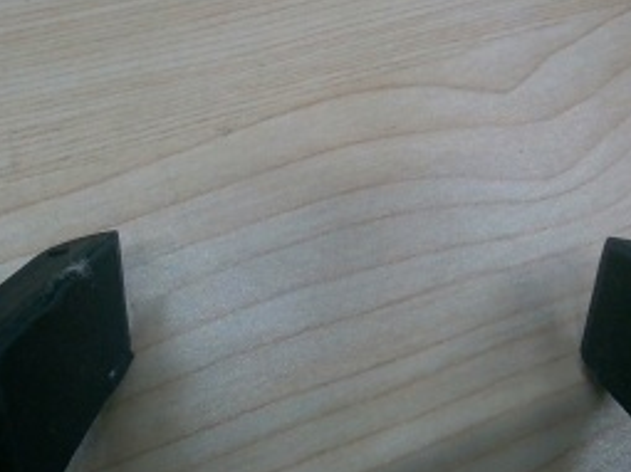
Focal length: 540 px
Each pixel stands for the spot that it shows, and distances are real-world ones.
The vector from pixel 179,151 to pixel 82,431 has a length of 8 cm.
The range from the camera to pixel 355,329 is 13 cm.
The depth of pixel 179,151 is 14 cm.
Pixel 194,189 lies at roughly 13 cm from the camera.
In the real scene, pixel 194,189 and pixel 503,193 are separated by 8 cm, point to point.
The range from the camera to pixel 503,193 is 14 cm.
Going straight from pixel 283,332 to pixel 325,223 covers 3 cm.
